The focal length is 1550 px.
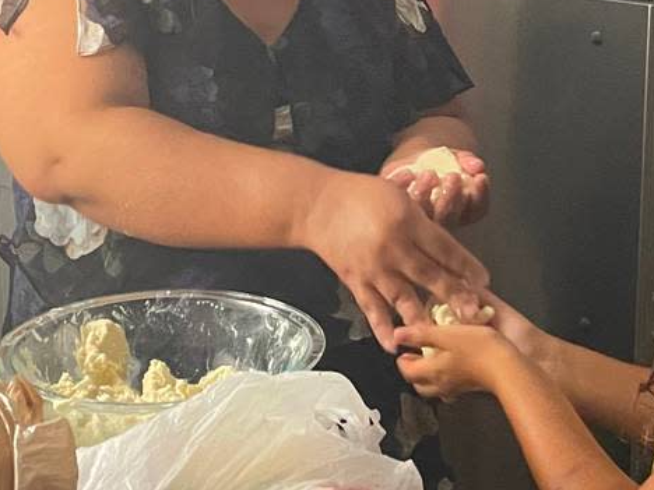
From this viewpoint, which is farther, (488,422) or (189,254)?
(488,422)

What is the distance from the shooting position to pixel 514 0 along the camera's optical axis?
163 centimetres

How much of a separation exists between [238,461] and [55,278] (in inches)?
24.8

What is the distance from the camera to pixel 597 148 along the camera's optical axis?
5.24 feet

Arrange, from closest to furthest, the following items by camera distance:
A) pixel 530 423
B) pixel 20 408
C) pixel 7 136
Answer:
pixel 20 408 → pixel 530 423 → pixel 7 136

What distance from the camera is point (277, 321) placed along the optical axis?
1132mm

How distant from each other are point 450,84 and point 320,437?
866 mm

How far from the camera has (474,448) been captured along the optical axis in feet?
5.69

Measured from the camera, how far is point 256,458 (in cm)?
81

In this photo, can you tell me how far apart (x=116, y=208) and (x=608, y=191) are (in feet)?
1.74

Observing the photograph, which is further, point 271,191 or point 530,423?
point 271,191

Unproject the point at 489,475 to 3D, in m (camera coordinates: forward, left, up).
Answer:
(1.74, -0.18, -0.25)

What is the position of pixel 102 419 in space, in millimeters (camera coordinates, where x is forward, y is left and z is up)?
(907, 129, -100)

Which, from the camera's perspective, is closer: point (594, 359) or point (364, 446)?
point (364, 446)

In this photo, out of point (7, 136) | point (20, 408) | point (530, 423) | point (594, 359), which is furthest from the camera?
point (7, 136)

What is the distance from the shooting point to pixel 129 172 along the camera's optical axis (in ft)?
4.47

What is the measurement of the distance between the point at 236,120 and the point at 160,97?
3.0 inches

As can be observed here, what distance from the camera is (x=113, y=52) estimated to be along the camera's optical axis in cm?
133

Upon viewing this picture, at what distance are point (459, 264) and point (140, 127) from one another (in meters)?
0.36

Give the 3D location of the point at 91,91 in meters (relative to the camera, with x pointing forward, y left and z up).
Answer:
(1.34, 0.20, 0.13)

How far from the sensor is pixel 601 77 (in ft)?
5.15

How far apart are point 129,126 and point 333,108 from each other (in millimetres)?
198

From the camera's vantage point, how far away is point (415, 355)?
1293 mm
